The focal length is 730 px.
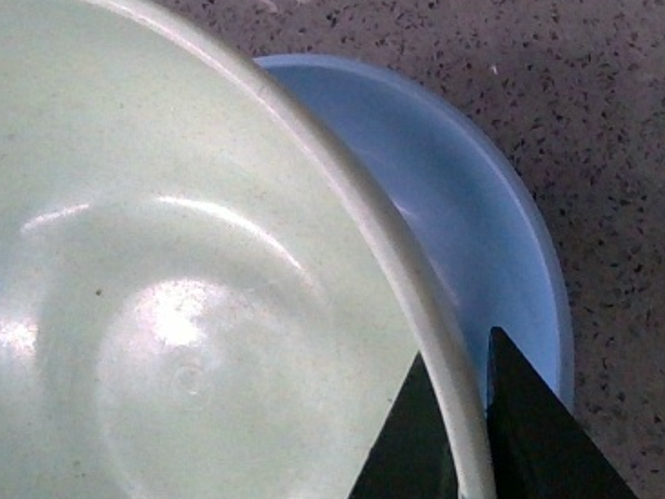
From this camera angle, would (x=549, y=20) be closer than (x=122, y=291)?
No

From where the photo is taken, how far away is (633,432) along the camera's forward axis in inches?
7.15

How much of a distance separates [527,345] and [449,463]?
0.081 meters

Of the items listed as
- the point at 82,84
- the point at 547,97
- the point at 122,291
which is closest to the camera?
the point at 82,84

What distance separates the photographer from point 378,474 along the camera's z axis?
2.87 inches

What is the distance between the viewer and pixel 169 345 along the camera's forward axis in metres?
0.145

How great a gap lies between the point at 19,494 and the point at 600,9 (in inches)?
7.37

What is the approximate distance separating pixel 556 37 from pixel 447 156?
0.230 feet

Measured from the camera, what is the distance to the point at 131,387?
14.9cm

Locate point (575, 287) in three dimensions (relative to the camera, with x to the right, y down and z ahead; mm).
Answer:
(65, 10, 191)

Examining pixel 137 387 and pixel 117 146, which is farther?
pixel 137 387

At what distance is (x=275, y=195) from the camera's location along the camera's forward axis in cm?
12.1

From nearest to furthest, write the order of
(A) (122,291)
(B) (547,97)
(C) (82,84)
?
(C) (82,84), (A) (122,291), (B) (547,97)

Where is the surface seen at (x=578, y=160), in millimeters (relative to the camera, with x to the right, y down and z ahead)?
(68, -25, 195)

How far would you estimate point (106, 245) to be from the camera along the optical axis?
14.4 cm

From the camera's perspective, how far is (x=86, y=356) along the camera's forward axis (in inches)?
5.94

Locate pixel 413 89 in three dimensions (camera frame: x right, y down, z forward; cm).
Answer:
(1.7, -3.4, 15.2)

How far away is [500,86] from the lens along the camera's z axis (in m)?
0.207

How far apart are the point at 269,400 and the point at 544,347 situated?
0.054 meters

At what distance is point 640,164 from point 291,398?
0.115m

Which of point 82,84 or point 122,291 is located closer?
point 82,84

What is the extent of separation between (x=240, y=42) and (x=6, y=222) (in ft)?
0.415

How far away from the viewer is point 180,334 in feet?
0.473
